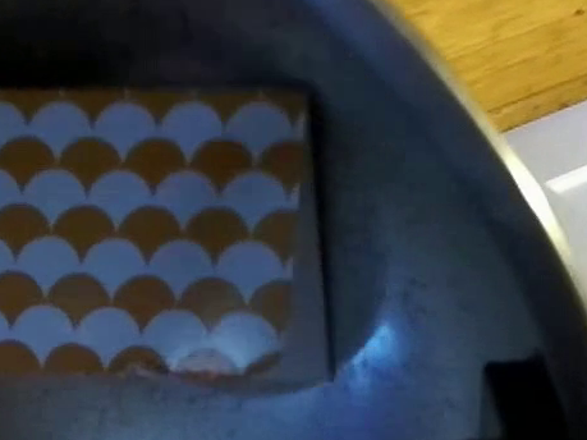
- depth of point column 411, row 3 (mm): 1564
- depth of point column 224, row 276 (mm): 181
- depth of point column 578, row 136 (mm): 1602
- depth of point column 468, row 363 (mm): 170
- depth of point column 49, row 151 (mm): 191
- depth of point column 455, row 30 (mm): 1602
